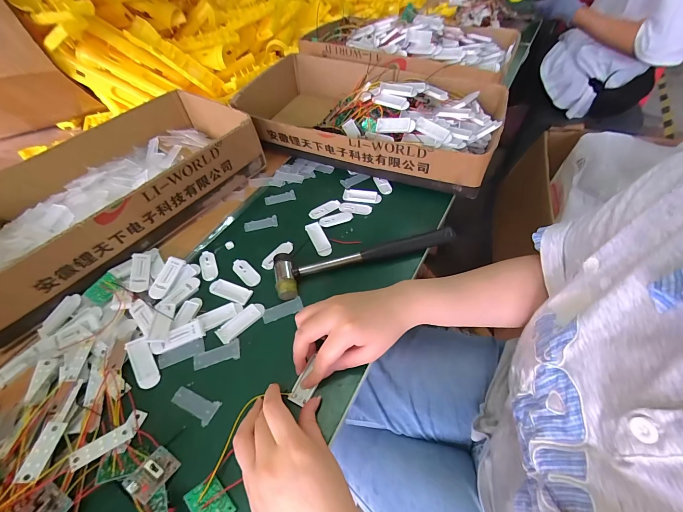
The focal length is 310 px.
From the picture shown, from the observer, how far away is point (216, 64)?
1.960 feet

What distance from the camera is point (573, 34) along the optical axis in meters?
0.89

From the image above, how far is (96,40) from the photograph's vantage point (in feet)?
1.68

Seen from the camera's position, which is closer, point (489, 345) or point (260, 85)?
point (489, 345)

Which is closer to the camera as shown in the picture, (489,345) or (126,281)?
(126,281)

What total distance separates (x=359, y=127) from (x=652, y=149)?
86.0 cm

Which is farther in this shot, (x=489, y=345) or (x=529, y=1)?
(x=529, y=1)

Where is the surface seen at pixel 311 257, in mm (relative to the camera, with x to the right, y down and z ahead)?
(-40, 2, 411)

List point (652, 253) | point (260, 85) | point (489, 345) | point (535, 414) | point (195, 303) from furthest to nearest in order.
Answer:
point (260, 85) → point (489, 345) → point (195, 303) → point (535, 414) → point (652, 253)

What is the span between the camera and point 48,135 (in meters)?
0.65

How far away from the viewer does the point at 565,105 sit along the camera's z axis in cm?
97.3

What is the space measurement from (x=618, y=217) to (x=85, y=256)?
0.54 metres

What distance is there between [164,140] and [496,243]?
3.495ft

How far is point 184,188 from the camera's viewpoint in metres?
0.41

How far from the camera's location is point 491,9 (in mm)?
875

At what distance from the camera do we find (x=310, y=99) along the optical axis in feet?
2.20

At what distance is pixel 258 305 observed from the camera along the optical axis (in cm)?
36.6

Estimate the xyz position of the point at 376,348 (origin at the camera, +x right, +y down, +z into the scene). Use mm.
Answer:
(34, 89, 296)

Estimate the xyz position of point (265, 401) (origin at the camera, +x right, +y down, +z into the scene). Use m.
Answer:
(-0.064, 0.122, 0.257)

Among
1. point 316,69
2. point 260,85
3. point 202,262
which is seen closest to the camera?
point 202,262

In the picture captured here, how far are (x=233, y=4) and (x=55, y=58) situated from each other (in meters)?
0.39

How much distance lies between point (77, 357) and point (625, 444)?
46.3 centimetres

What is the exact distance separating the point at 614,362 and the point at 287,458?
0.777ft
